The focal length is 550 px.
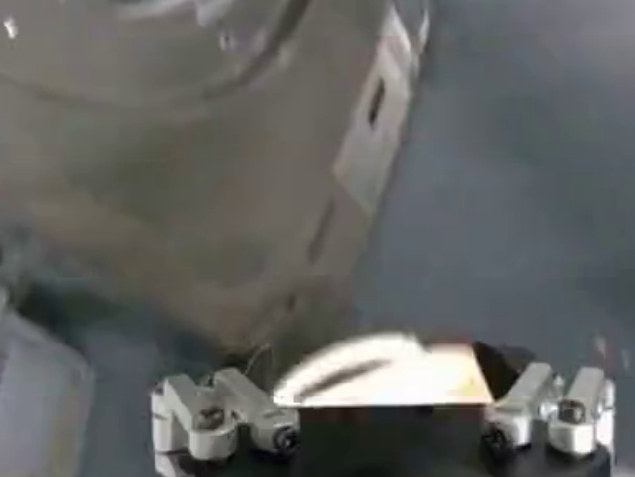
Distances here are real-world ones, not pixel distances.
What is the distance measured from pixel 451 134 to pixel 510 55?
0.128m

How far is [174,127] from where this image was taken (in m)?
0.436

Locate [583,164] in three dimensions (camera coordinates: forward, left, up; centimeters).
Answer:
(53.8, -27.2, 7.6)

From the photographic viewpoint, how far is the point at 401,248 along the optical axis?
605 millimetres

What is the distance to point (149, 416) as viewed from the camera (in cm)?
71.8

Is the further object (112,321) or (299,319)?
(112,321)

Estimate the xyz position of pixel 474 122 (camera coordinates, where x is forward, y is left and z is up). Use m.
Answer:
(0.632, -0.186, 0.137)

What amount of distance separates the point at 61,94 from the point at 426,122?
429 mm

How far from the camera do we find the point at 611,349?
17.69 inches

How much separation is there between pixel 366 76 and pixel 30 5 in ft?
1.087

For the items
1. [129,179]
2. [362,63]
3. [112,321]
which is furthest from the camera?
[112,321]

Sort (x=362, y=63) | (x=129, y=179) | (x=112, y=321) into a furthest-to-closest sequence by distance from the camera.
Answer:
(x=112, y=321), (x=362, y=63), (x=129, y=179)

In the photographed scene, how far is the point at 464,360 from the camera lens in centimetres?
33.9

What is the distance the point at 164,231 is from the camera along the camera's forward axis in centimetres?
43.8

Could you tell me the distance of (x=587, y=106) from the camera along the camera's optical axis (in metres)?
0.566

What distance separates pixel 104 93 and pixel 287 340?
0.286 metres

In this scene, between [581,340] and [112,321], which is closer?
[581,340]

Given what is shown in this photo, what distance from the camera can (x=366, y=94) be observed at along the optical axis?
59.1 centimetres

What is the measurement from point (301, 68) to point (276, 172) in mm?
102

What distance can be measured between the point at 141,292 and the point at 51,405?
14.48 inches

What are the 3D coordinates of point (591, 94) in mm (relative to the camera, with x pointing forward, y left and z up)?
(570, -298, 156)

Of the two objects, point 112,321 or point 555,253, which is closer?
point 555,253

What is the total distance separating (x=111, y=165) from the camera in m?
0.409
